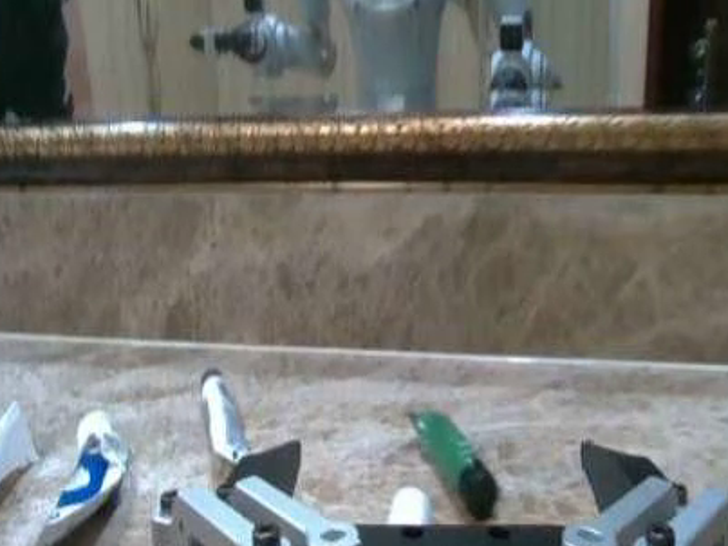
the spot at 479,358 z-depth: 473 mm
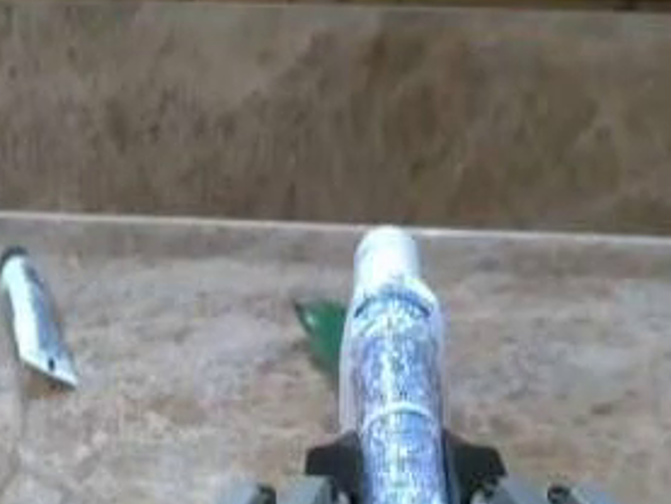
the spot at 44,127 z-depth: 484 mm
